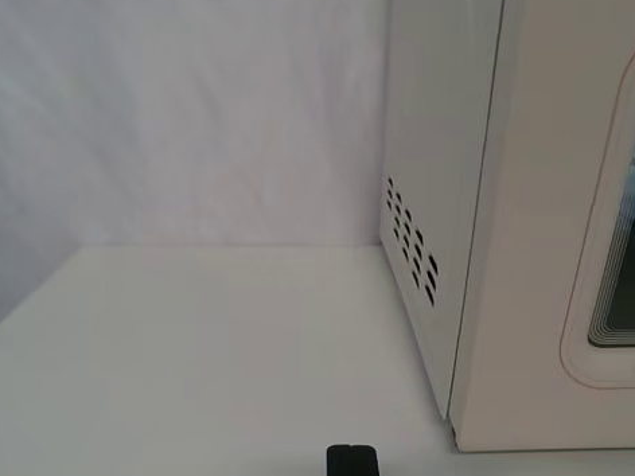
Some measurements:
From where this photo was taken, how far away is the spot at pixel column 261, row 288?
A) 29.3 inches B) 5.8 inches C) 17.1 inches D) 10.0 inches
C)
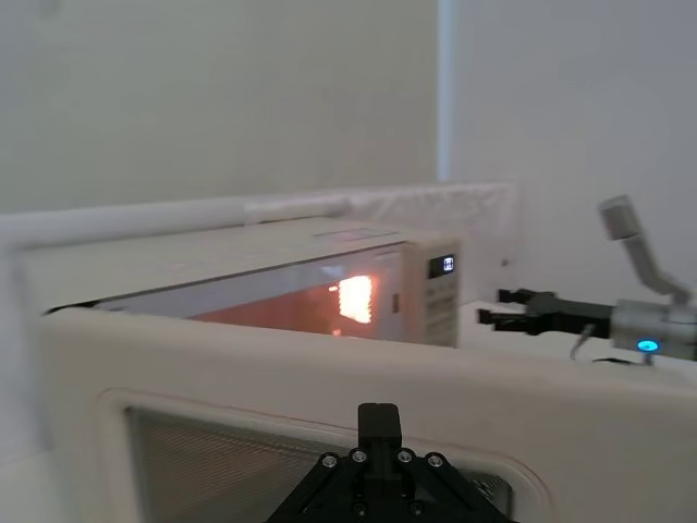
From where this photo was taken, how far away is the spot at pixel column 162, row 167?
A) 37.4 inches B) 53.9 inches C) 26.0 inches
C)
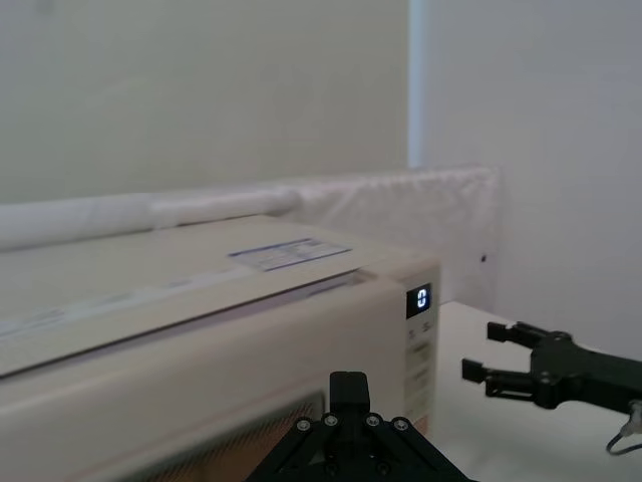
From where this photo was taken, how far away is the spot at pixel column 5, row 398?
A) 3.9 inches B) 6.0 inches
B)
